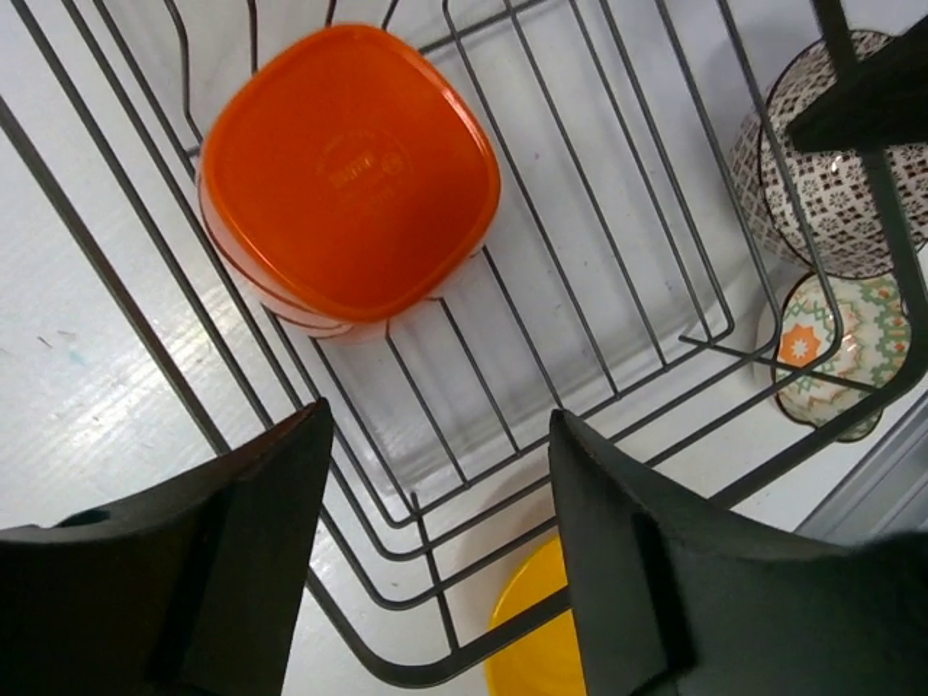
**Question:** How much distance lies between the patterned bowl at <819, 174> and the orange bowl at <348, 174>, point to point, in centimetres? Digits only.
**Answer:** 24.7

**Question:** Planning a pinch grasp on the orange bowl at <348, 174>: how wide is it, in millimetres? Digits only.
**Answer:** 91

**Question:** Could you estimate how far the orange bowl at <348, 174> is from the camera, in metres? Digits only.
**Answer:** 0.176

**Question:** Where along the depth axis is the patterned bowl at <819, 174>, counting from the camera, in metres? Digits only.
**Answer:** 0.286

